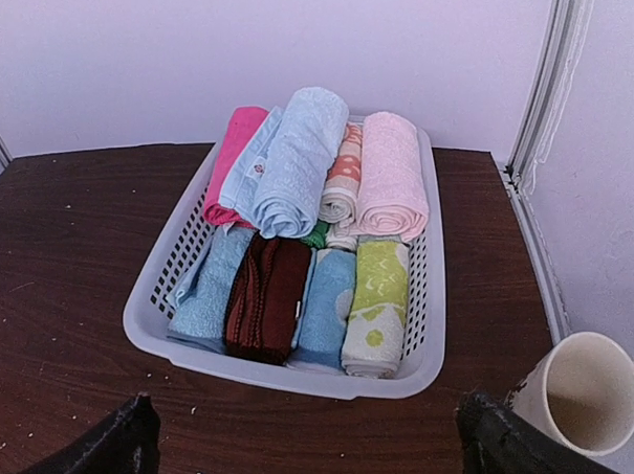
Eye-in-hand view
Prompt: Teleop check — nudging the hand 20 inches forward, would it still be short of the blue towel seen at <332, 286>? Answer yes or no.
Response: no

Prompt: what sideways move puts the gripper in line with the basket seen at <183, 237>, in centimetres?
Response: Maybe 12.6 centimetres to the left.

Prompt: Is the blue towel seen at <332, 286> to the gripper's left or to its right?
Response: Going by the photo, right.

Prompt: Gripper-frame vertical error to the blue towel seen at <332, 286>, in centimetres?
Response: Go 9.4 centimetres down.

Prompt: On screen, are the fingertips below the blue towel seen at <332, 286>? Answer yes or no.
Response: Yes.

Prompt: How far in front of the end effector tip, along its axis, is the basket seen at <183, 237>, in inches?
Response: The basket seen at <183, 237> is 10.1 inches ahead.

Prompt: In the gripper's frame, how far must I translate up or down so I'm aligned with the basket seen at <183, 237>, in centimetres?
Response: Go 6.2 centimetres down.

